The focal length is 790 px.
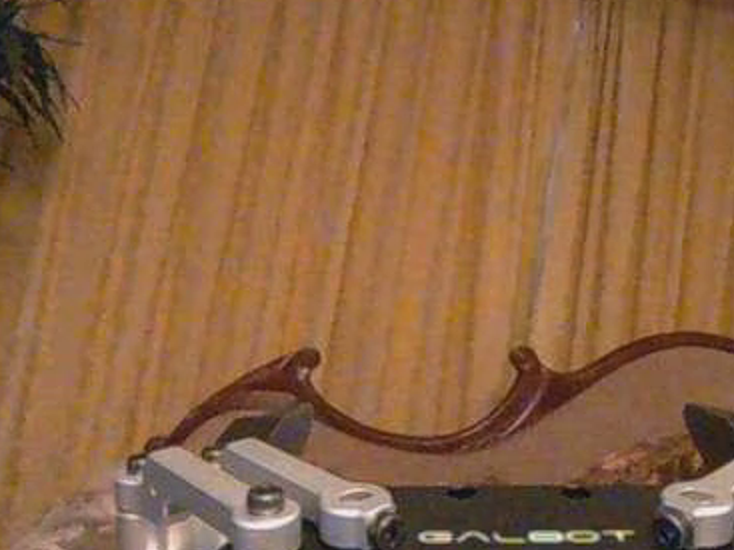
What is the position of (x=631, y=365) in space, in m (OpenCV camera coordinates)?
(0.712, 0.243, 2.066)

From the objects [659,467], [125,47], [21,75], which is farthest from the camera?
[125,47]

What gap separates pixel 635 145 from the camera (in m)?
2.626

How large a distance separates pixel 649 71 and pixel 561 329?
96.6cm

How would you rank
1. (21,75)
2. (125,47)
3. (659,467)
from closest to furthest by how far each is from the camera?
(659,467) < (21,75) < (125,47)

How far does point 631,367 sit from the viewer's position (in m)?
2.065

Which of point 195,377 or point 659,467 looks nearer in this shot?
point 659,467

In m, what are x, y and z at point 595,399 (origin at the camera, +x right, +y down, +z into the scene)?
(0.604, 0.328, 2.044)

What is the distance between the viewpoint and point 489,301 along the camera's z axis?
2.554m

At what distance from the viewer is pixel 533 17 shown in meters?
2.600

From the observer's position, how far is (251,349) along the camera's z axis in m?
2.533

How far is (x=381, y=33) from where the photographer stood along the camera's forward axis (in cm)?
257.1

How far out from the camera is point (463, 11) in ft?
8.496

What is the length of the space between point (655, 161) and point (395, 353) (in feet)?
3.671

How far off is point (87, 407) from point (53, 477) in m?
0.223

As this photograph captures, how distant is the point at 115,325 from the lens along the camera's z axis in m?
2.513

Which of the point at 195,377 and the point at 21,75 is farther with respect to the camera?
the point at 195,377

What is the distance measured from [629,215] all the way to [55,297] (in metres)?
1.850

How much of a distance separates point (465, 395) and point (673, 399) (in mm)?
749

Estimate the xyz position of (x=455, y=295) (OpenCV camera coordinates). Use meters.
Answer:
(0.293, 0.063, 2.579)

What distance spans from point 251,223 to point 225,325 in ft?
1.078

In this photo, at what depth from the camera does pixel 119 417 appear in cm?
251.4

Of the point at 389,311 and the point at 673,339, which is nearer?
the point at 673,339
